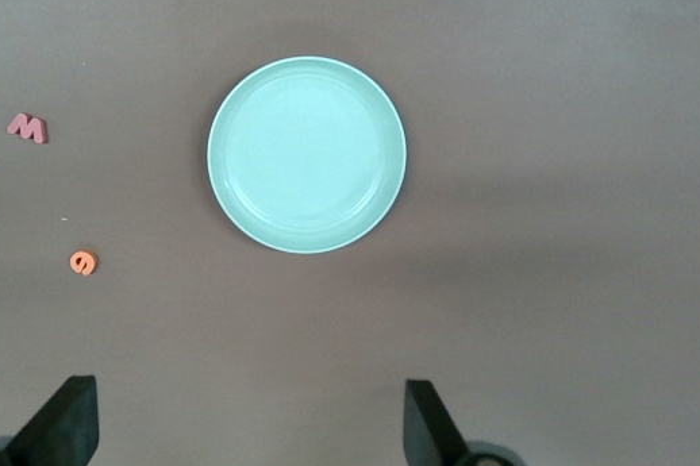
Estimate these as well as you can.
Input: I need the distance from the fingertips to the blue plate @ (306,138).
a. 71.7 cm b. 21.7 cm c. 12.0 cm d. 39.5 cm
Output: d.
